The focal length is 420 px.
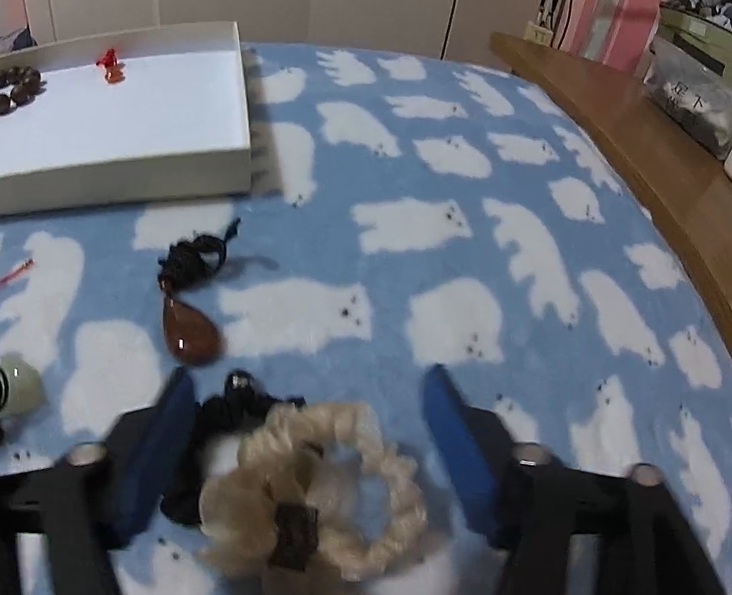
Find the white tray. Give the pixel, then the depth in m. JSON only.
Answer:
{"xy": [66, 200], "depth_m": 0.204}

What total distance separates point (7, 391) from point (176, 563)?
3.99 inches

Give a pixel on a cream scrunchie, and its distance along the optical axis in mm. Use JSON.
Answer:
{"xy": [320, 488], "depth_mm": 145}

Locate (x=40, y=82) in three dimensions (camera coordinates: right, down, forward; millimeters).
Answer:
(-321, -213, 288)

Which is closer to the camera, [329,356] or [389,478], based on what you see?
[389,478]

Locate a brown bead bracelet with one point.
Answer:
(4, 90)

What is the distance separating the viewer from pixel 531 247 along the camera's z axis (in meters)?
0.265

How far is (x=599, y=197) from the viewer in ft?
1.058

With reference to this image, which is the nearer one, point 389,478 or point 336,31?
point 389,478

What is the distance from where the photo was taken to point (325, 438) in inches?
5.06

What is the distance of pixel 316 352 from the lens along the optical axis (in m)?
0.196

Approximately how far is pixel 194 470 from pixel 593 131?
1.710 ft

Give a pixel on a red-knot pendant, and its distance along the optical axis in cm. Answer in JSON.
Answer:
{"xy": [110, 66], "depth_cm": 31.0}

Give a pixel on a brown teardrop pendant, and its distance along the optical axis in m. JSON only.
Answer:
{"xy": [189, 330], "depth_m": 0.180}

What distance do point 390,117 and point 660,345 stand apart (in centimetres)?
27.0

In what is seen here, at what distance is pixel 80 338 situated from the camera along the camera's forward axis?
0.559 feet

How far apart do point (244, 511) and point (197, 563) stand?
0.152 feet

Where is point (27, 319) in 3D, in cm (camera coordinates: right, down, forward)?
(-17.2, 1.6, 16.6)

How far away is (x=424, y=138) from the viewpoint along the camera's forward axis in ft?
1.029

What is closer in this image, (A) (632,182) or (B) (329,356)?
(B) (329,356)

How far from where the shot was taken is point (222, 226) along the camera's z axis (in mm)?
230

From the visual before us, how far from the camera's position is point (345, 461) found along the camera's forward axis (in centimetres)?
16.4
